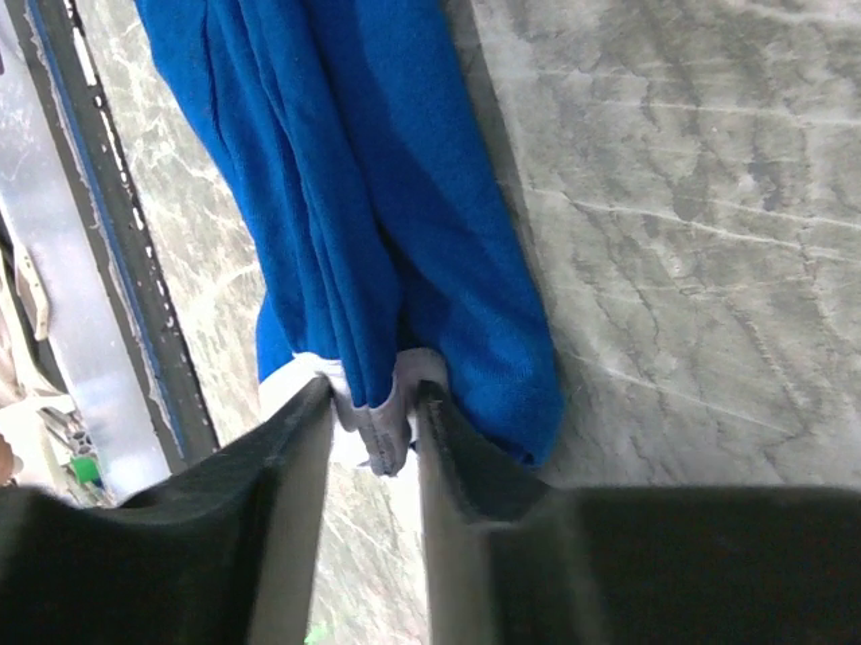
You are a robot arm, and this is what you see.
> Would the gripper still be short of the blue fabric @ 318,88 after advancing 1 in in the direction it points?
yes
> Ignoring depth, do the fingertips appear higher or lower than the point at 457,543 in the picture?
The fingertips are higher in the picture.
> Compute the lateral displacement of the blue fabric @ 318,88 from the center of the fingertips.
From here, 0.5 in to the left.
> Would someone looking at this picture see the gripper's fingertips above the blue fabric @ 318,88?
No.
